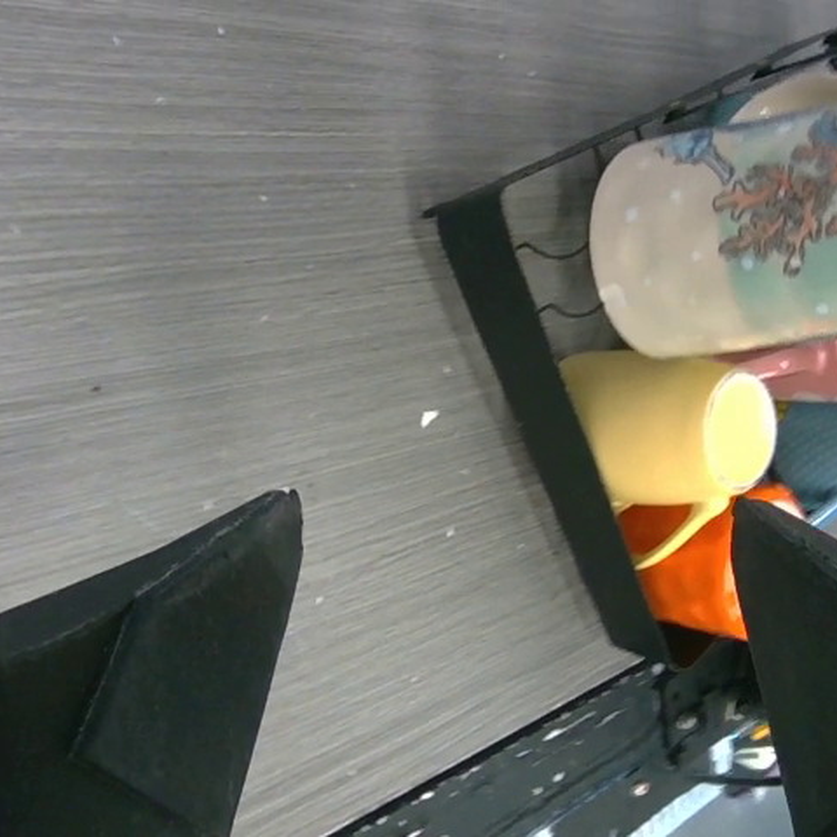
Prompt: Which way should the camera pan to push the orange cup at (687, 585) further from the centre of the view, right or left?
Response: left

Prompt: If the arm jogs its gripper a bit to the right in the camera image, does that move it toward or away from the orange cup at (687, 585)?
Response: toward

